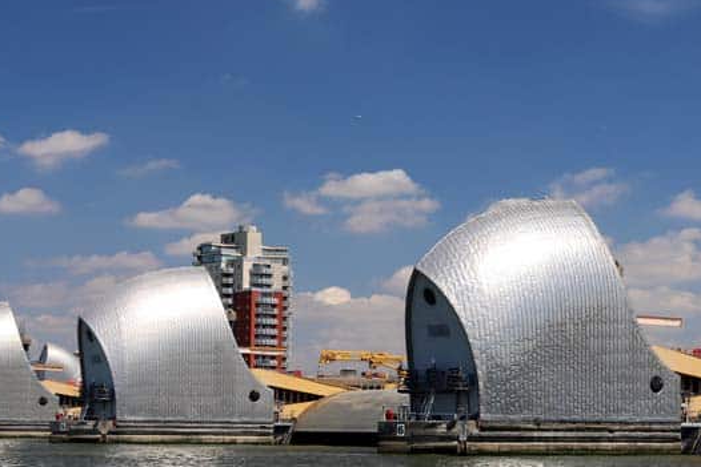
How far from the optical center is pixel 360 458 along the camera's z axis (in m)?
79.4

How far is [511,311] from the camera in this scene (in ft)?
261

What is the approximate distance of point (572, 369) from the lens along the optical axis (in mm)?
79431

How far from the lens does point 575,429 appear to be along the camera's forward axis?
79.1 metres

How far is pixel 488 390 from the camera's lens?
78362mm

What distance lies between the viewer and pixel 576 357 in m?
79.6

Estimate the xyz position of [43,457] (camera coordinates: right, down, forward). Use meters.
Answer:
(-17.28, 12.63, 79.16)

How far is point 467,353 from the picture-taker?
79.1 m

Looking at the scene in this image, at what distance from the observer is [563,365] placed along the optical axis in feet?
260

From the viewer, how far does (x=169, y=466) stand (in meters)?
67.9
